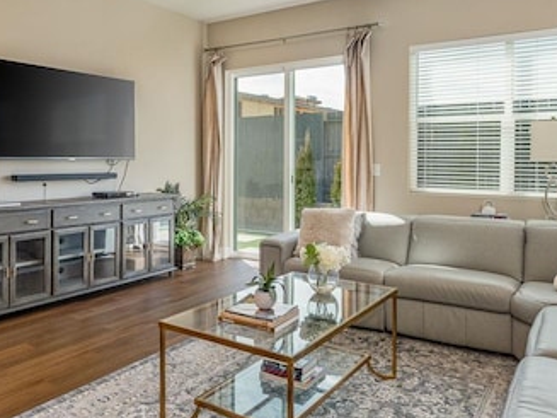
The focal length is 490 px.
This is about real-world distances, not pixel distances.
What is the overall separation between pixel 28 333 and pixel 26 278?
57 cm

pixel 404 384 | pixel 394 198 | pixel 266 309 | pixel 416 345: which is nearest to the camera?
pixel 266 309

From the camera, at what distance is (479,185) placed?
436cm

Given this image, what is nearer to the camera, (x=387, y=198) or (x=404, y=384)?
(x=404, y=384)

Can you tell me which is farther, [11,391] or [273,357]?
[11,391]

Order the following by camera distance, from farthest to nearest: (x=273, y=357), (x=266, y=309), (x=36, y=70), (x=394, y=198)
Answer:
(x=394, y=198), (x=36, y=70), (x=266, y=309), (x=273, y=357)

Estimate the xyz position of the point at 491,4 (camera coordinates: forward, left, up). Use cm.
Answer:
(408, -185, 179)

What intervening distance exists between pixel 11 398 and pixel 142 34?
3.75 meters

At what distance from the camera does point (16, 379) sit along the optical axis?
111 inches

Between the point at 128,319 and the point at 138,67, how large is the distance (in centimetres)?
268

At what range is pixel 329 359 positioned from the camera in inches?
104

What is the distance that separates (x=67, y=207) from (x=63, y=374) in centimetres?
159

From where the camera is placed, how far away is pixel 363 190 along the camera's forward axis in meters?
4.76

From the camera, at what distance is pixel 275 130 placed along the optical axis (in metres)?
5.60

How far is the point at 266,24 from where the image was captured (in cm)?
537

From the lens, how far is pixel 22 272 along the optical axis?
389 centimetres

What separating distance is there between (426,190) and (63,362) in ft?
10.7

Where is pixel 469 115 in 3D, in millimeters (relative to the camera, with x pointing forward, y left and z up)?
(4363, -1732, 863)

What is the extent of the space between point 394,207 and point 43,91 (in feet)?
11.0

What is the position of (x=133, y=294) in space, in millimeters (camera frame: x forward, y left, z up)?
(4547, 1317, -752)

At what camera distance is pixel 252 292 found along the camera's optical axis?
255 cm

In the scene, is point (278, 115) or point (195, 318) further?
point (278, 115)

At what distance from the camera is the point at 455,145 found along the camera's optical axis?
4.44 meters
